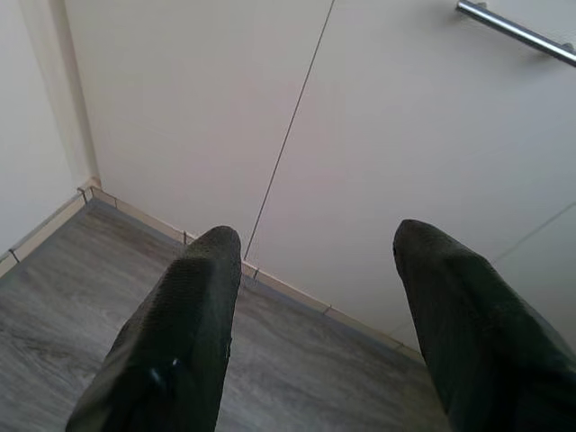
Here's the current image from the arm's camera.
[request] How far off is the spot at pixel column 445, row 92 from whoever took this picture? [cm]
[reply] Maybe 43.9 cm.
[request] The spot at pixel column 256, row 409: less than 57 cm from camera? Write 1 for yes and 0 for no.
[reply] 0
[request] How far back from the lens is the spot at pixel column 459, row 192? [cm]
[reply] The spot at pixel column 459, row 192 sits about 52.5 cm away.
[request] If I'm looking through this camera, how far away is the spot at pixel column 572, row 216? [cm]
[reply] It's about 48.0 cm away.
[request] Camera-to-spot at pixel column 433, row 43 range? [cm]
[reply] Looks like 40.8 cm.
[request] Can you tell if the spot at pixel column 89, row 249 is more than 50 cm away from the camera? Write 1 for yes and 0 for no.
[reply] 1
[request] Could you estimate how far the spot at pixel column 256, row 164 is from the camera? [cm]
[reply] I'd say 65.4 cm.
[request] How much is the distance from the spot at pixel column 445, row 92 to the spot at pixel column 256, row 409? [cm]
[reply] It's about 70.3 cm.
